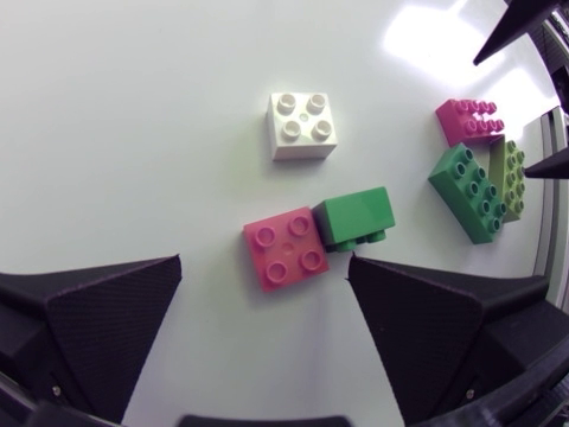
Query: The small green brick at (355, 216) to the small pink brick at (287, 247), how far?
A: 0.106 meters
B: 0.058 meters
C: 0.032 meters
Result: C: 0.032 meters
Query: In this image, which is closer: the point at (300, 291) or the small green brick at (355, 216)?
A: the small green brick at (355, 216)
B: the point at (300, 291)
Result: A: the small green brick at (355, 216)
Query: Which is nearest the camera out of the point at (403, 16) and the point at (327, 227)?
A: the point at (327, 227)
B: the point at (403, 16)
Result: A: the point at (327, 227)
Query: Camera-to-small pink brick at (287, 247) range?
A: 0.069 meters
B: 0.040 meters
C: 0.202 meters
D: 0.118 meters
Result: D: 0.118 meters
